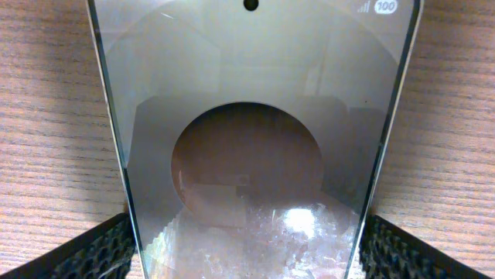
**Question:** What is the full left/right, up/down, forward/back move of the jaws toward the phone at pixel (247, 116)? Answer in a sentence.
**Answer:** The hand-frame displacement from the fingertips to the phone at pixel (247, 116) is 0.0 inches to the right, 1.9 inches up and 0.2 inches back.

